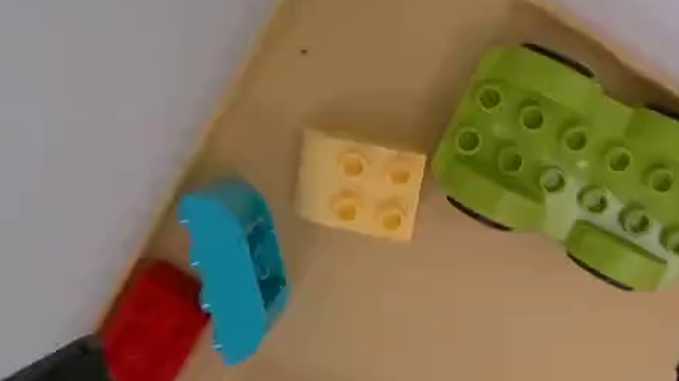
Operator: Gust hitting the blue curved block @ (x=236, y=256) on its outward-facing side: would it move left or right in the photo?
Robot: right
Operator: On a round trip from its current spot to the blue curved block @ (x=236, y=256) and back, does the gripper's return leg head left in the camera view?
Robot: no
Operator: When pixel columns are numbered from the right, which object has the smaller column index, the green car @ (x=626, y=183) or the small pale yellow block @ (x=357, y=185)?
Robot: the green car
Operator: A crop window is centered on the small pale yellow block @ (x=357, y=185). To re-center it on the green car @ (x=626, y=183), which way should it slide, right or left?
Robot: right
